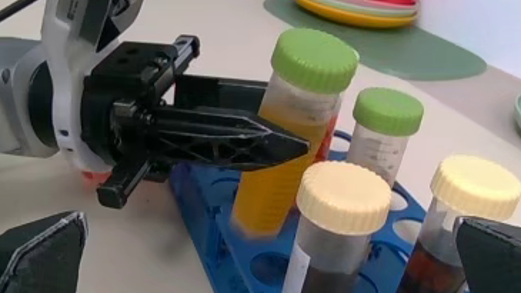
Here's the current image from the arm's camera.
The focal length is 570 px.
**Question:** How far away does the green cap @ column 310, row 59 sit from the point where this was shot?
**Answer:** roughly 0.252 m

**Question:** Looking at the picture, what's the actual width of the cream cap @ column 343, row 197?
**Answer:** roughly 0.033 m

